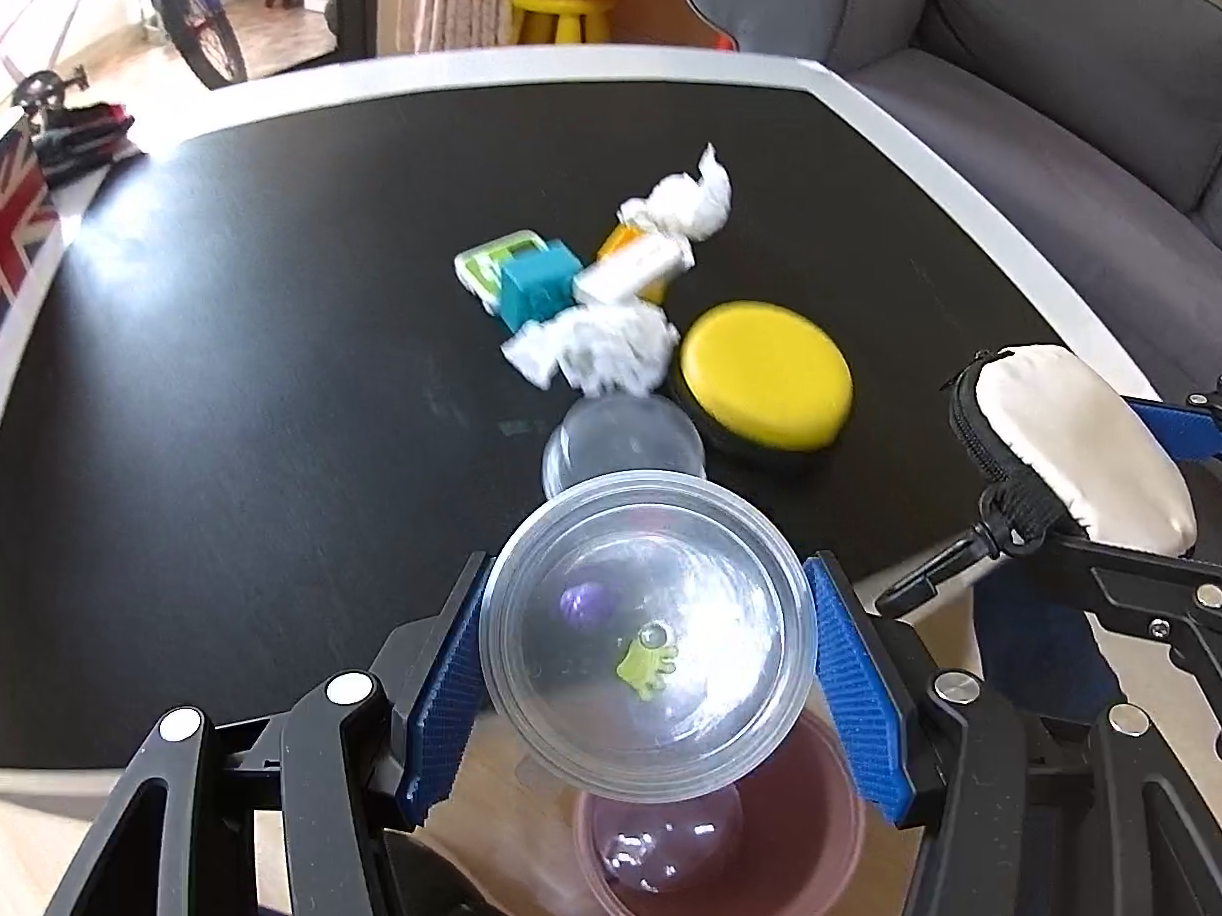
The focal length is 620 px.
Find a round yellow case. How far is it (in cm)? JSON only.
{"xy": [767, 375], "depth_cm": 23.8}
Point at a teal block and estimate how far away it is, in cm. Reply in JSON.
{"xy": [537, 285], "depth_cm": 24.6}
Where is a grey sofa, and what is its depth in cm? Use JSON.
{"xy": [1097, 70], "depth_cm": 74.6}
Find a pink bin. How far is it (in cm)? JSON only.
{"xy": [727, 860], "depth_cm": 49.0}
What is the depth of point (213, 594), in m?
0.17
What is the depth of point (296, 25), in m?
1.58
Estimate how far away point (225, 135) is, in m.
0.35
